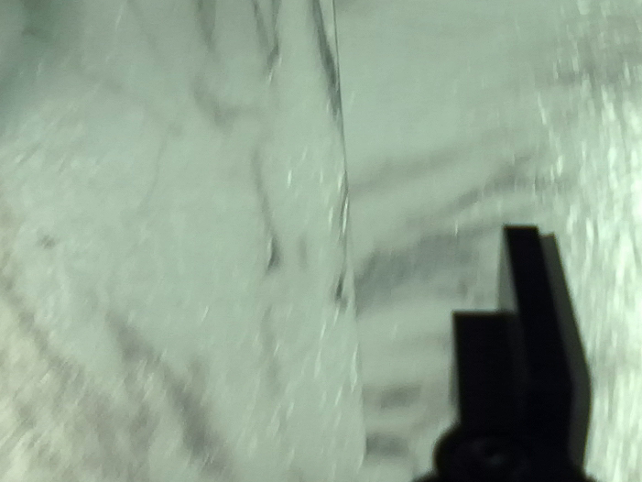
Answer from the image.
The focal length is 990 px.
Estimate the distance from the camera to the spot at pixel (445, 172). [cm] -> 37.5
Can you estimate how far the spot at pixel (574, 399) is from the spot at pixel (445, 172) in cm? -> 27.5
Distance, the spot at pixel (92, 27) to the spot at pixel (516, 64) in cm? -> 15.4
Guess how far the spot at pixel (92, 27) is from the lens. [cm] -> 36.0
